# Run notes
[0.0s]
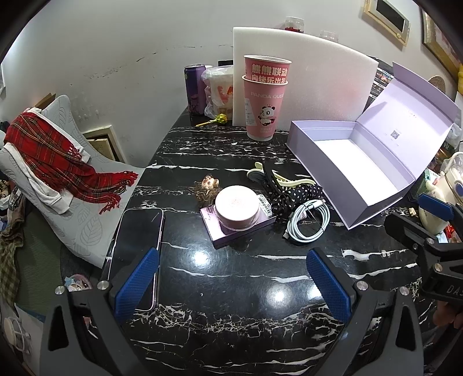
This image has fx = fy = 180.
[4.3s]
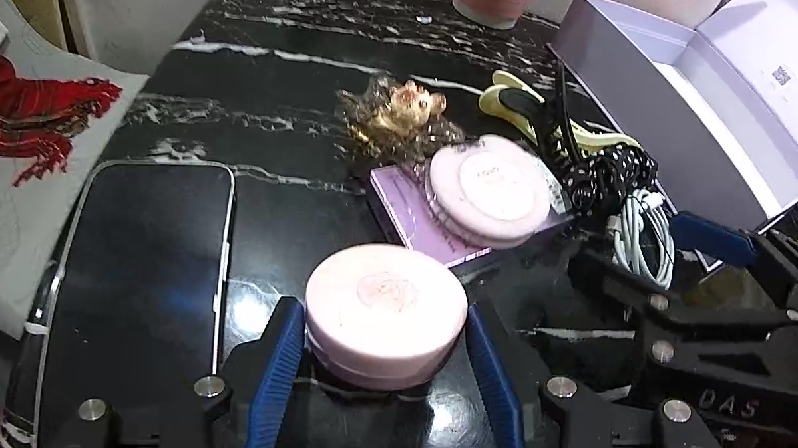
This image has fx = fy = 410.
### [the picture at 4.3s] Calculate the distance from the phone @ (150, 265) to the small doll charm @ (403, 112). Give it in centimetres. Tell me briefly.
Somewhere around 11.7 cm.

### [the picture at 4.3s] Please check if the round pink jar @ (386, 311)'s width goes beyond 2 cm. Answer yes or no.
Yes.

